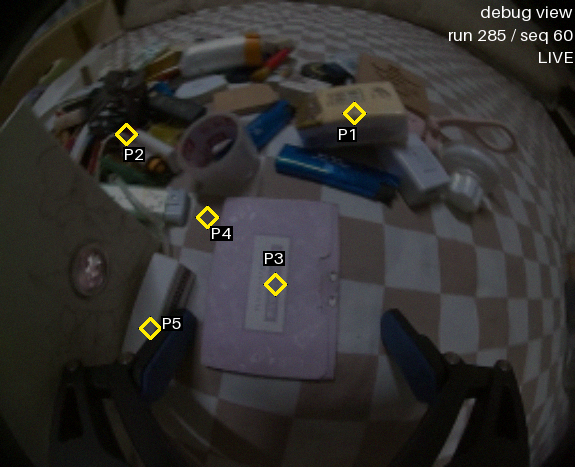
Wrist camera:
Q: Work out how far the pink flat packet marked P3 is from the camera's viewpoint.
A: roughly 11.9 cm
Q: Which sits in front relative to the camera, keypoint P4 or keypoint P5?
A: keypoint P5
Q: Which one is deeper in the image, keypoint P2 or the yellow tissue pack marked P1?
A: keypoint P2
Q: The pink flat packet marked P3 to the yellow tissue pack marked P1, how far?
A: roughly 11.8 cm
